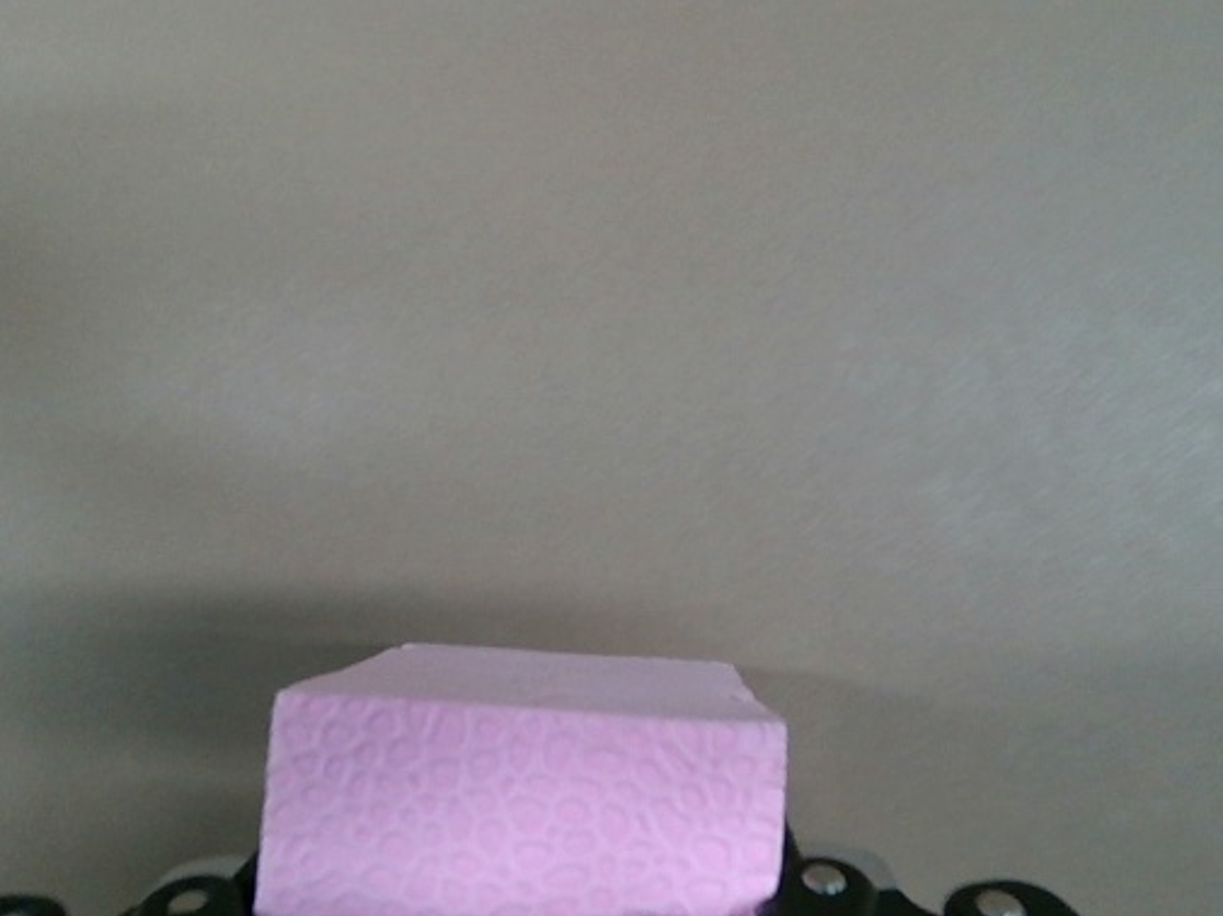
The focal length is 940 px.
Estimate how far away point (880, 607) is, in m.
0.20
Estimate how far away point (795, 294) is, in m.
0.21
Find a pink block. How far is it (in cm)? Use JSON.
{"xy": [514, 837], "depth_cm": 10.4}
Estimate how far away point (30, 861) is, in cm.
22.1
